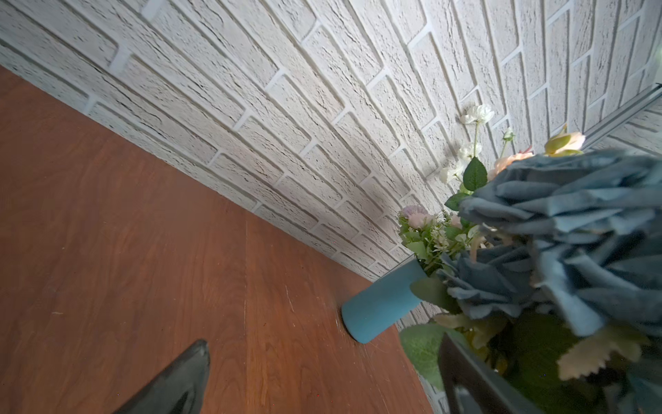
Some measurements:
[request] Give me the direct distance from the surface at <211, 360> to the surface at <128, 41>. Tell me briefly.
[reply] Somewhere around 42.7 centimetres.
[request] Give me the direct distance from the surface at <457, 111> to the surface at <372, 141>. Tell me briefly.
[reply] Somewhere around 20.8 centimetres.
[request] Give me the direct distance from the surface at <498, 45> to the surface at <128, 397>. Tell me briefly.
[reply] Somewhere around 74.4 centimetres.
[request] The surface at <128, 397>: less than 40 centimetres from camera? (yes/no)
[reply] yes
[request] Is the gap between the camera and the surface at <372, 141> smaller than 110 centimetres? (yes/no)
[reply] yes
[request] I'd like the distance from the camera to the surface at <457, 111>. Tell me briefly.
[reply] I'd say 53.5 centimetres.
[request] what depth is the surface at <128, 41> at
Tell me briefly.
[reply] The camera is 33.3 centimetres from the surface at <128, 41>.
